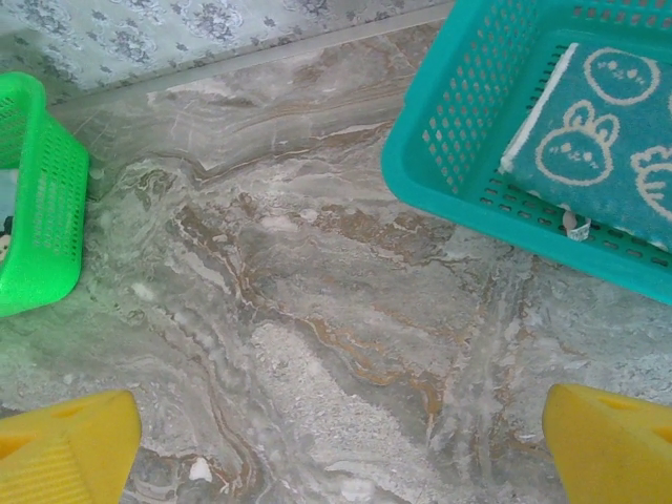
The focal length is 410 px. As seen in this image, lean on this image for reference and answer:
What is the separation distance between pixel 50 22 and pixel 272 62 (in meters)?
0.25

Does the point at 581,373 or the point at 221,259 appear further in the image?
the point at 221,259

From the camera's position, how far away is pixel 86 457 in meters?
0.08

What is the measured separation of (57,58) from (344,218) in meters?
0.43

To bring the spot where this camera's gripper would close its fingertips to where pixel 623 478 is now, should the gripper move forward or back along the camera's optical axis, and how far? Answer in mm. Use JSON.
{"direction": "back", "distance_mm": 23}

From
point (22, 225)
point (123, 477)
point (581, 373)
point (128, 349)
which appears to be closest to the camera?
point (123, 477)

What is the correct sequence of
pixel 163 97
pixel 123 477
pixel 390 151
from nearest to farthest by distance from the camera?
1. pixel 123 477
2. pixel 390 151
3. pixel 163 97

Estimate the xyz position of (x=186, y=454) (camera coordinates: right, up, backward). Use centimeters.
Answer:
(-12.8, -17.0, -34.3)

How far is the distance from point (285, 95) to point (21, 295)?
31.8 cm

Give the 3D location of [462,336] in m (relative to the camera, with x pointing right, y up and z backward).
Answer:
(0.093, -0.062, -0.304)

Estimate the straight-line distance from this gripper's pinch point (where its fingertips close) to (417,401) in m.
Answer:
0.23

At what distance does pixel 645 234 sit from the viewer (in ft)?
0.86

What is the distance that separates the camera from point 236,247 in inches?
15.39

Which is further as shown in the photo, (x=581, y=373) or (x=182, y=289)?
(x=182, y=289)

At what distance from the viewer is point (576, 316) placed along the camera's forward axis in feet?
0.93

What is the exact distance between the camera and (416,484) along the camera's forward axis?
284 millimetres

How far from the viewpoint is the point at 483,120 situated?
316 mm

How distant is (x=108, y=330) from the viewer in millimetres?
409

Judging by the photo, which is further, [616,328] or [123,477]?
[616,328]

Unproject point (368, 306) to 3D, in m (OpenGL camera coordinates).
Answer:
(0.025, -0.044, -0.334)

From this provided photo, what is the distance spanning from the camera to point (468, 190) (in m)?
0.33

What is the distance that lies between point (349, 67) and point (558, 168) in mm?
232

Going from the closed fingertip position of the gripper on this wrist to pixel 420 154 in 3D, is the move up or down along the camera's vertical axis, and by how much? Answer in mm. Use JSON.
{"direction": "up", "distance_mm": 98}

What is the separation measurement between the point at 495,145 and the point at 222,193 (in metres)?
0.26

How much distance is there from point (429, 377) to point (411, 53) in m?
0.30

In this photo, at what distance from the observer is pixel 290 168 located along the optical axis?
15.74 inches

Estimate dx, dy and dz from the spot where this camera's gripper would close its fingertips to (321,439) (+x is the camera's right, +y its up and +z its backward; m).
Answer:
(-0.013, -0.108, -0.220)
